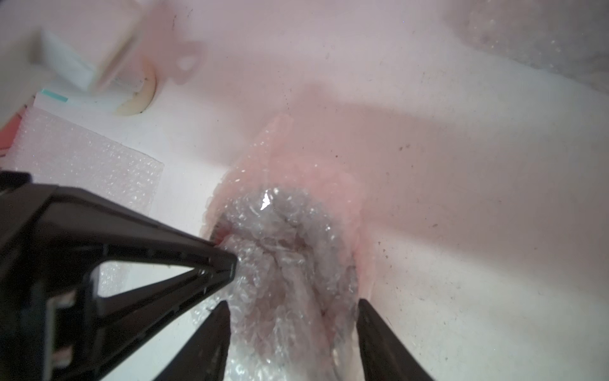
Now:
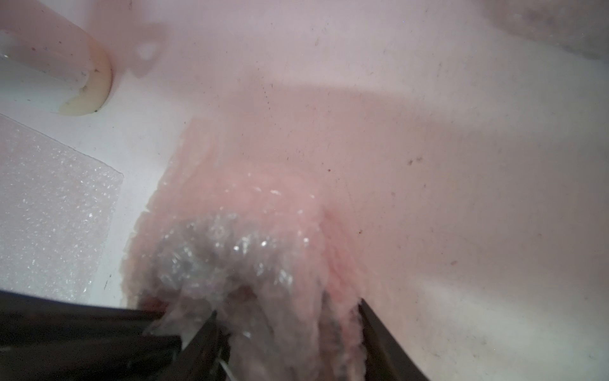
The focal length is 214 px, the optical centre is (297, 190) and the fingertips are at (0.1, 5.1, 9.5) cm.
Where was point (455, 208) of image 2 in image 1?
[435, 183]
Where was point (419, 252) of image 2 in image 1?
[408, 218]
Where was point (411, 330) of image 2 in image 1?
[402, 280]
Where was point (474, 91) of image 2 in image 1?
[450, 93]
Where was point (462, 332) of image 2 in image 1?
[441, 279]
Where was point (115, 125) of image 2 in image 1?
[158, 123]
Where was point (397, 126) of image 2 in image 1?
[390, 121]
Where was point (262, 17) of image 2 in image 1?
[283, 37]
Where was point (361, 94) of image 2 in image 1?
[362, 96]
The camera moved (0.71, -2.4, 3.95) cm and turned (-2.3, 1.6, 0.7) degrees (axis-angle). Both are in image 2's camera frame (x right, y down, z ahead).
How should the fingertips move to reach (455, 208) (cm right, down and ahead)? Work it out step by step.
Same point in image 1: (435, 183)
Lens distortion: small
Without the rotation = (435, 183) rotated by (2.3, -1.6, -0.7) degrees = (427, 173)
Disparity in y = 173 − 208 = -35 px
Pixels from centre = 173 − 190 = -17 px
Depth = (focal length × move down − pixels from centre × move ahead) ÷ disparity = (214 × (-2.4) − (-17) × 3.95) ÷ (-35) = (-513.6 − (-67.15)) ÷ (-35) = -446.45 ÷ (-35) = 12.8 cm
Right of the camera = (x − centre x) × depth ÷ focal length = (455 − 297) × 12.8 ÷ 214 = 9.5 cm
Down from the camera = (y − centre y) × depth ÷ focal length = (208 − 190) × 12.8 ÷ 214 = 1.1 cm
Offset = (right, down, depth) − fingertips = (9.5, 1.1, 12.8) − (0.1, 5.1, 9.5) = (9.4, -4.0, 3.3) cm
Between the fingers? no
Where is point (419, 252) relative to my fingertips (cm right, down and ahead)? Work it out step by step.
Same point in image 1: (408, 218)
Lens distortion: small
Without the rotation = (408, 218) rotated by (2.3, -1.6, -0.7) degrees = (400, 208)
Disparity in y = 208 − 252 = -44 px
Pixels from centre = 208 − 190 = 18 px
Depth = (focal length × move down − pixels from centre × move ahead) ÷ disparity = (214 × (-2.4) − 18 × 3.95) ÷ (-44) = (-513.6 − 71.1) ÷ (-44) = -584.7 ÷ (-44) = 13.3 cm
Right of the camera ≈ 7.7 cm
Down from the camera ≈ 3.6 cm
Offset = (right, down, depth) − fingertips = (7.7, 3.6, 13.3) − (0.1, 5.1, 9.5) = (7.6, -1.5, 3.8) cm
Between the fingers? no
